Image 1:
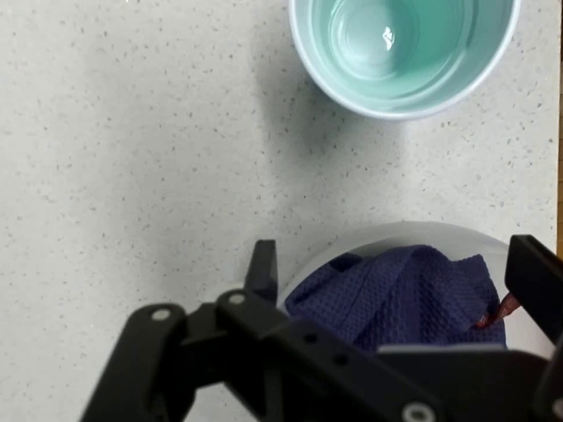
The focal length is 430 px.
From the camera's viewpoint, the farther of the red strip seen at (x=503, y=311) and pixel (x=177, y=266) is pixel (x=177, y=266).
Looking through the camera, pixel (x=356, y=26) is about 28 centimetres away.
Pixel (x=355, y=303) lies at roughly 25 centimetres from the camera.
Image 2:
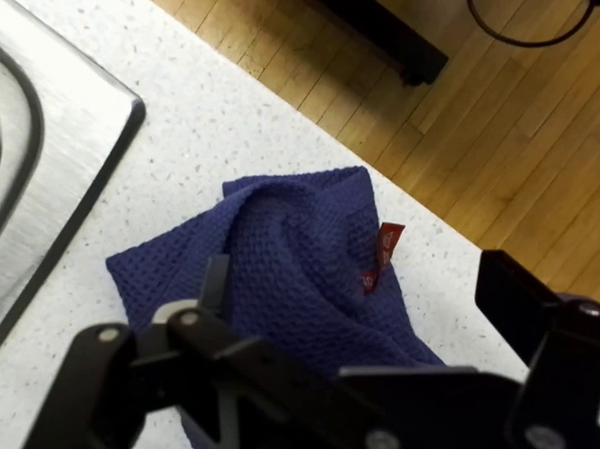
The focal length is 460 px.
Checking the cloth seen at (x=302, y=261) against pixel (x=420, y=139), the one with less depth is the cloth seen at (x=302, y=261).
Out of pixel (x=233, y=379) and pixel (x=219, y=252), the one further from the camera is pixel (x=219, y=252).
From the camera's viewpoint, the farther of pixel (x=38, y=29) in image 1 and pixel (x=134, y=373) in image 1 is pixel (x=38, y=29) in image 1.
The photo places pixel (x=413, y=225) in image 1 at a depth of 31 centimetres.
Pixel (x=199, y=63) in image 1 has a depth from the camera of 30 centimetres.
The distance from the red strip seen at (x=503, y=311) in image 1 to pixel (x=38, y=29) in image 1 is 37 centimetres.
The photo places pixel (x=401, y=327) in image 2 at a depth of 24 centimetres.
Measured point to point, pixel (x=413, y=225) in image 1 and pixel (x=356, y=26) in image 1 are 14 centimetres apart.
